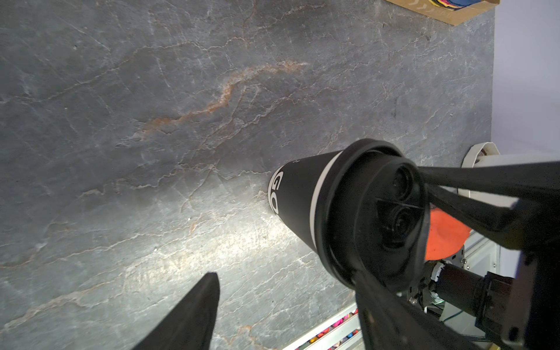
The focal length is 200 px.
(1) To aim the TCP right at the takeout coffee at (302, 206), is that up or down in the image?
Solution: up
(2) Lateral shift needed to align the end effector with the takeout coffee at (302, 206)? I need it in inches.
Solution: right by 0.5 inches
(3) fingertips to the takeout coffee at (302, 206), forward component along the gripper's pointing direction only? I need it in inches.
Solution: 1.7 inches
